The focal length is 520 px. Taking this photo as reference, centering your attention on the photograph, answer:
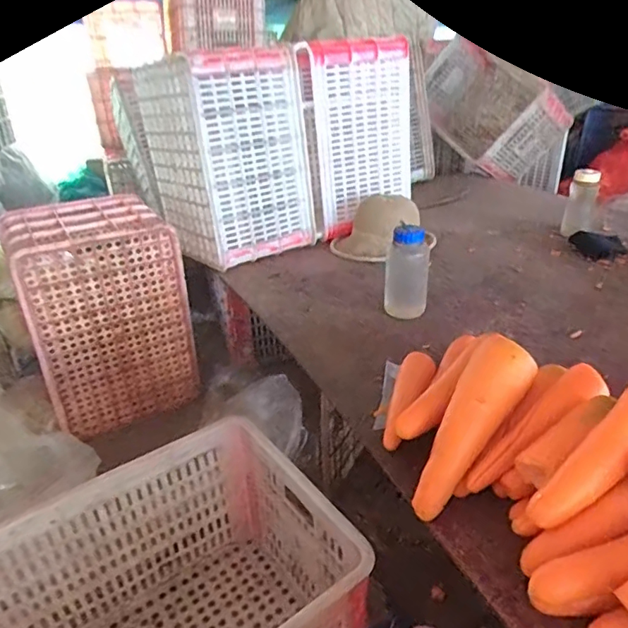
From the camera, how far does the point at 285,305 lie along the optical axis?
1036mm

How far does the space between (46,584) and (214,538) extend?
270mm

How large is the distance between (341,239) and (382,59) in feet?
1.491

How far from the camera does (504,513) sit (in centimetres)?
57.8

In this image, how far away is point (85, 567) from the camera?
778mm

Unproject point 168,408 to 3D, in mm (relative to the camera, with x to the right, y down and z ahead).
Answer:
(-362, 234, 1284)

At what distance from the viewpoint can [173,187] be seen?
4.220ft

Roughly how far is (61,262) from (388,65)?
907 mm

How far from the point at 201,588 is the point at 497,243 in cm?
100.6

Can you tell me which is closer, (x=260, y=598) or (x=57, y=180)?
(x=260, y=598)

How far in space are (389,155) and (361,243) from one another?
26.5 cm

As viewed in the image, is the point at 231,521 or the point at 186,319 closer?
the point at 231,521

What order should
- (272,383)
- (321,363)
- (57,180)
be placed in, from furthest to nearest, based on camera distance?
1. (57,180)
2. (272,383)
3. (321,363)

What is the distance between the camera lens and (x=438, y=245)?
1308mm

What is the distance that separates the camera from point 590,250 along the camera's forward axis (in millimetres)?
1231

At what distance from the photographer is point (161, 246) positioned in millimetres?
1121

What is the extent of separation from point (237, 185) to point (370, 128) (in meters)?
0.391

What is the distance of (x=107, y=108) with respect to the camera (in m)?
1.714

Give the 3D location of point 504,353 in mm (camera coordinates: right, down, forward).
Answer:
(227, 47, 616)

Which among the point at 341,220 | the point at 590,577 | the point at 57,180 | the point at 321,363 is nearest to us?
the point at 590,577

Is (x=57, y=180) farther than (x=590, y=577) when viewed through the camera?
Yes

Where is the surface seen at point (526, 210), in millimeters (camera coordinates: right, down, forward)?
(612, -298, 1493)

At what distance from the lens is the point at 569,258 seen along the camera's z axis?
121.1cm
